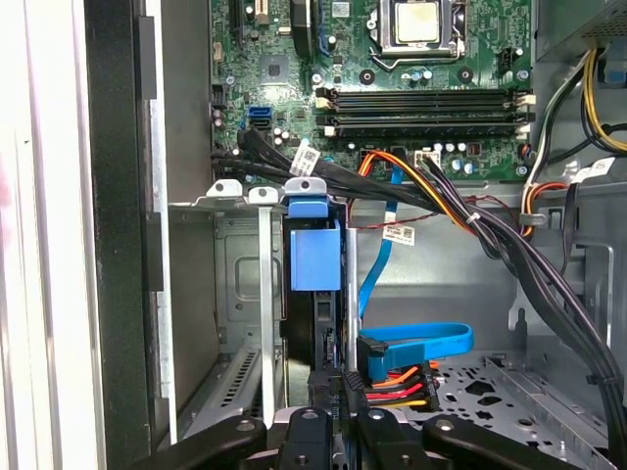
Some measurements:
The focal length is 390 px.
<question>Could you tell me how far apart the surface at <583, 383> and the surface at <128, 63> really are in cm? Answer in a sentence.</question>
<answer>Going straight from the surface at <583, 383> to the surface at <128, 63> covers 31 centimetres.</answer>
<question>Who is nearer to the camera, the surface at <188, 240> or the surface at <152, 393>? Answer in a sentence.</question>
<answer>Between the surface at <188, 240> and the surface at <152, 393>, the one that comes first in depth is the surface at <152, 393>.</answer>
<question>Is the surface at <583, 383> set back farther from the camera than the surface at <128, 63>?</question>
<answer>yes</answer>
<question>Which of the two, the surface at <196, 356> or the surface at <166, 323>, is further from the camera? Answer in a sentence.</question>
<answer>Between the surface at <196, 356> and the surface at <166, 323>, the one lying at greater depth is the surface at <196, 356>.</answer>
